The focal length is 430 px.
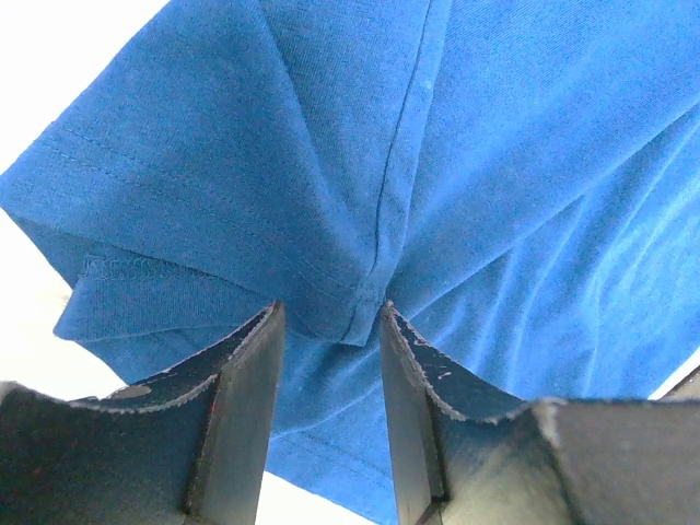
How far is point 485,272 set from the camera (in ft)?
0.613

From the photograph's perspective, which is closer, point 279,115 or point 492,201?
point 279,115

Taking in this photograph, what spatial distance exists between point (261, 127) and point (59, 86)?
0.181 ft

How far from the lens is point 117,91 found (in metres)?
0.119

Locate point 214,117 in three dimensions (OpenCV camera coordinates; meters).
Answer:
(-0.041, -0.045, 0.129)

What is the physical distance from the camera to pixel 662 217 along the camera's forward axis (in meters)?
0.217

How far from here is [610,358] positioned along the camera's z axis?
0.823ft

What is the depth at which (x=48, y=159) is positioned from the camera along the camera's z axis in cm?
11.6

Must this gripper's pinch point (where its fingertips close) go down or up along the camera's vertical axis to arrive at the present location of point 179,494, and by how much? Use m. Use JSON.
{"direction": "down", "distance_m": 0.018}

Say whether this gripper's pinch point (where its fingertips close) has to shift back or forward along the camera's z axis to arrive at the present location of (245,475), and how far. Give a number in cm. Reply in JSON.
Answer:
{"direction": "back", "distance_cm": 5.1}

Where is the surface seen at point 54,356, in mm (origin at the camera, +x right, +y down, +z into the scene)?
(-98, 30, 141)

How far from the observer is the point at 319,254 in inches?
6.15

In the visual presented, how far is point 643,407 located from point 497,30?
0.148 m

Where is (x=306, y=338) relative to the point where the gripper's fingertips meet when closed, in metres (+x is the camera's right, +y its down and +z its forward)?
(-0.010, 0.011, 0.018)

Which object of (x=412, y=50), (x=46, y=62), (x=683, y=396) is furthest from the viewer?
(x=683, y=396)

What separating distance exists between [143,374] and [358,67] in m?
0.128

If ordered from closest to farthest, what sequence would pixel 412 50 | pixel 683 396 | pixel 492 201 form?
pixel 412 50 < pixel 492 201 < pixel 683 396

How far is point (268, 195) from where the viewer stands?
0.467 feet

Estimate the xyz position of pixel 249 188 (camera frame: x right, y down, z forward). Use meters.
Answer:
(-0.032, -0.025, 0.140)

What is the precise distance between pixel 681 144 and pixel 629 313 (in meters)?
0.097

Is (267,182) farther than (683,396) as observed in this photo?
No

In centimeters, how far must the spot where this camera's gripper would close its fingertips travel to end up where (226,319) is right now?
3.8

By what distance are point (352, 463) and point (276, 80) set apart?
0.170 meters

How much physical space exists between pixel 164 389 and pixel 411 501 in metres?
0.049

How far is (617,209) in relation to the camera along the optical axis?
195 mm

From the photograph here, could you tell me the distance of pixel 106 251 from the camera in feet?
0.431

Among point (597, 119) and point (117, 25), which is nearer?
point (117, 25)
